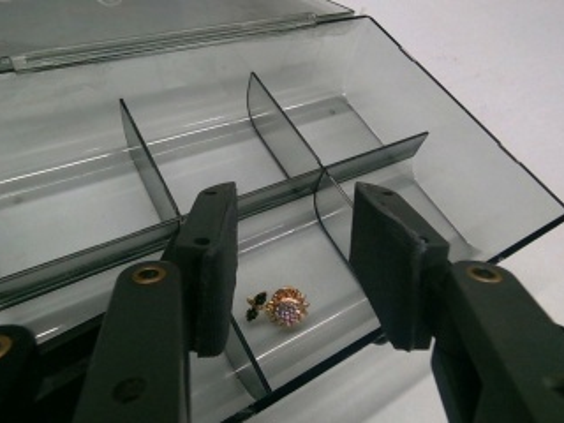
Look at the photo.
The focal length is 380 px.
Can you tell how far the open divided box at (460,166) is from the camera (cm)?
16.3 centimeters.
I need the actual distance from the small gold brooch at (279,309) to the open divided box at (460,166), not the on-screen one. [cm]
9.8 centimeters.
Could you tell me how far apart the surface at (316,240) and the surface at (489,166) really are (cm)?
7.4 centimeters.
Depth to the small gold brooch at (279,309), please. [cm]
13.2 centimeters.
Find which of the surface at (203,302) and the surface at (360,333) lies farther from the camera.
The surface at (360,333).
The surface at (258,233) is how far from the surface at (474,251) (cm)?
9.6 centimeters.
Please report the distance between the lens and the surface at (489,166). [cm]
15.3 centimeters.
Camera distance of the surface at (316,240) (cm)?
15.6 centimeters.
